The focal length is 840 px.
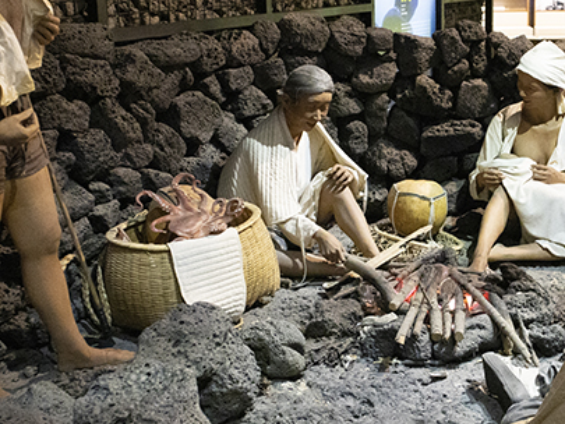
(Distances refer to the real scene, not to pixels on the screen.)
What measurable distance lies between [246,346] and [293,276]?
4.68 ft

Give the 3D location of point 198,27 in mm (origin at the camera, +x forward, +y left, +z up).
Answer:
(4998, 489, 1092)

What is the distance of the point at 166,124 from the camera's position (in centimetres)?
492

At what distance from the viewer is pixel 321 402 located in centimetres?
377

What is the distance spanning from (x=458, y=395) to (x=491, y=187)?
2.20 m

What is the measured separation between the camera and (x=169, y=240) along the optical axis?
427 centimetres

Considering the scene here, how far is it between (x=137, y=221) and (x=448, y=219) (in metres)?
2.69

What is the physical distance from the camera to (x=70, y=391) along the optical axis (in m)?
3.61

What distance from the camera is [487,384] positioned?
373 cm

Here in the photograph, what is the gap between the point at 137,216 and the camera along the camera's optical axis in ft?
14.9

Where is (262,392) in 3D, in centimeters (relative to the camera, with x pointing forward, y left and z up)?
(385, 8, -81)

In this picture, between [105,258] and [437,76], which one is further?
[437,76]

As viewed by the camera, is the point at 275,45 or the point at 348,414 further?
the point at 275,45

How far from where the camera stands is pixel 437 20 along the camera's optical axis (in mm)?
7434

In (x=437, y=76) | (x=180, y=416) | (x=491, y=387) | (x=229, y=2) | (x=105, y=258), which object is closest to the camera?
(x=180, y=416)

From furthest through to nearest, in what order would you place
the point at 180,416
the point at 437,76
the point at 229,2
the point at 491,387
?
the point at 437,76
the point at 229,2
the point at 491,387
the point at 180,416

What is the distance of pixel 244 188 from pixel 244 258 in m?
0.73

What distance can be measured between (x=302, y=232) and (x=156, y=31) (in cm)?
140

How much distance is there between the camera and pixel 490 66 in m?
6.37

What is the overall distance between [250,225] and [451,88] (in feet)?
8.35

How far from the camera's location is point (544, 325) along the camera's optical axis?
4.20 metres

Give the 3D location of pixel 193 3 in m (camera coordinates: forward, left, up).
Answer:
(5.03, 0.53, 1.24)

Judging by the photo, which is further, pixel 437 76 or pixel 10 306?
pixel 437 76
